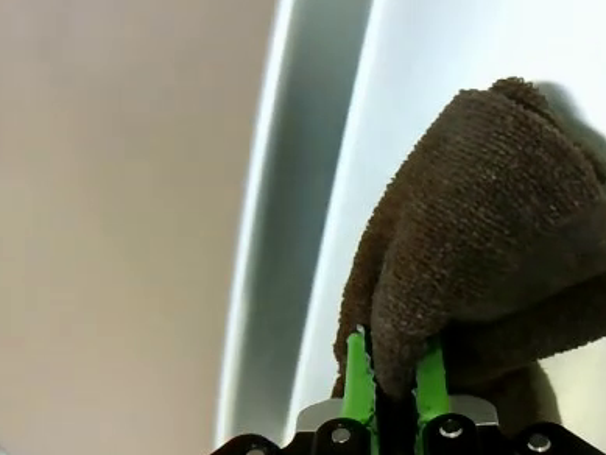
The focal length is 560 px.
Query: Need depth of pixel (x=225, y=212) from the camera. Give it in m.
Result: 0.211 m.
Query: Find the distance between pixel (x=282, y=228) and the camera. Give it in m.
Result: 0.179 m.
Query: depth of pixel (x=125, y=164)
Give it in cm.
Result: 23.9 cm.
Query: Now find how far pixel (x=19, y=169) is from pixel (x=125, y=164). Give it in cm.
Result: 10.0 cm.
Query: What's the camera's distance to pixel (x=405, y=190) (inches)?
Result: 5.1 in.
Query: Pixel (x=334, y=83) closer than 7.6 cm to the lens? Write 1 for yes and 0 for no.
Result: 0
